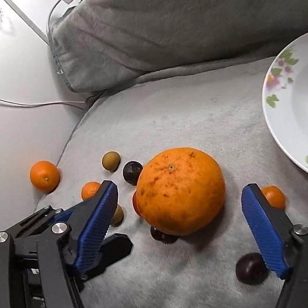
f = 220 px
**Question:** width of the large orange at (181, 188)?
A: 42 mm
B: 72 mm
**Answer:** B

**Question:** Based on this photo, what's the distance between the large orange at (181, 188) and the mandarin at (44, 175)?
A: 170 mm
B: 654 mm
C: 333 mm
**Answer:** C

**Question:** distance camera the mandarin at (44, 175)
A: 349 mm
B: 649 mm
**Answer:** A

**Question:** Tell me how far into the scene the large orange at (181, 188) sits, measured from the camera.
A: 89 mm
B: 142 mm
C: 227 mm
**Answer:** B

